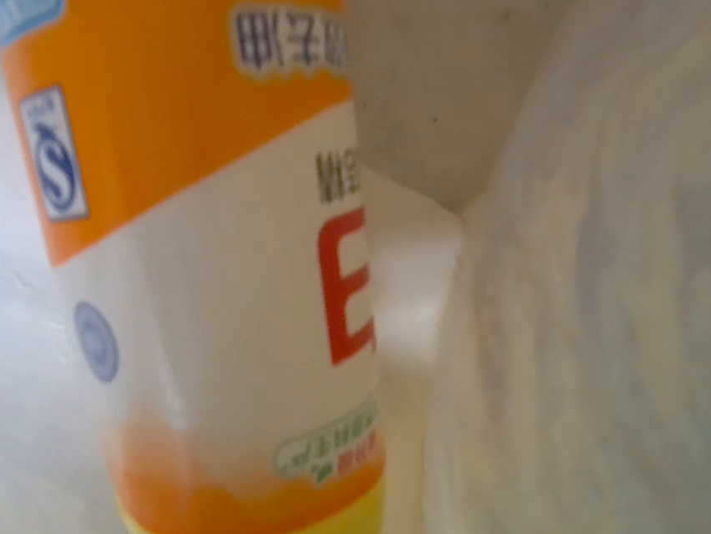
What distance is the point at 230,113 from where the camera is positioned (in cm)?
7.2

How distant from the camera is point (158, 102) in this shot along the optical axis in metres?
0.069

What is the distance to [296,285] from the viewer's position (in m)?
0.079

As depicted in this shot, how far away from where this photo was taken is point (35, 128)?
73mm

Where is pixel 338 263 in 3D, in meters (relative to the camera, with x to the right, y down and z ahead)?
(-0.003, 0.000, 0.084)

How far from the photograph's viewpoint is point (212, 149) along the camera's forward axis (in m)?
0.072

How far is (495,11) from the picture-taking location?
0.146 metres

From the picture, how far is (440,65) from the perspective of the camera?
0.477 ft

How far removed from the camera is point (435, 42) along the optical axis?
144mm

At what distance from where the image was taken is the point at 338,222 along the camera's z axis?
3.28 inches
